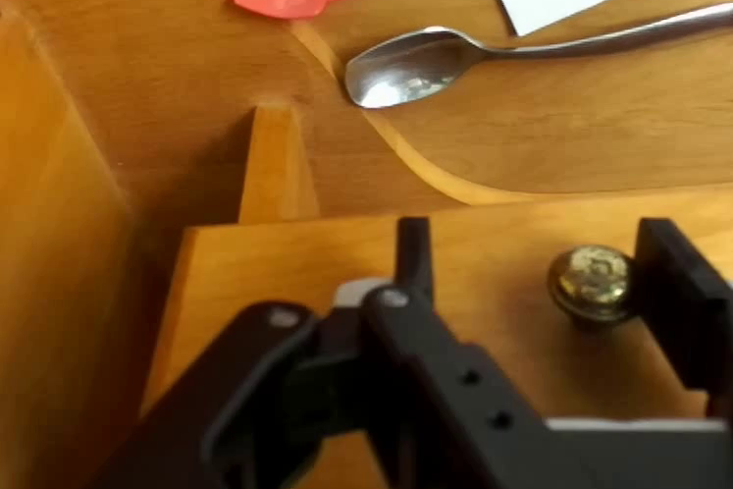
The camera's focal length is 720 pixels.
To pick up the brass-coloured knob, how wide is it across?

about 1.8 centimetres

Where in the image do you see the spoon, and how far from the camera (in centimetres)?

(x=411, y=69), 34.5 centimetres

